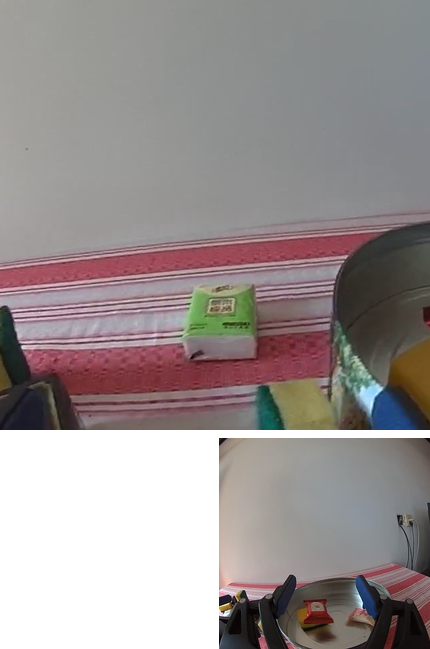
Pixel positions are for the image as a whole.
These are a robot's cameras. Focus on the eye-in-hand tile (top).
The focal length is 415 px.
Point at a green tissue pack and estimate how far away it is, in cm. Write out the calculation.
Location: (221, 329)
Endpoints: (184, 322), (257, 322)
Size in the image = 257 − 184 = 73 px
True size ≈ 5.1 cm
Depth = focal length × true size ÷ size in the image = 415 × 5.1 ÷ 73 = 29.0 cm
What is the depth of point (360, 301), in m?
0.269
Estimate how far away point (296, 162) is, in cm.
44.9
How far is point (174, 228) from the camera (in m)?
0.478
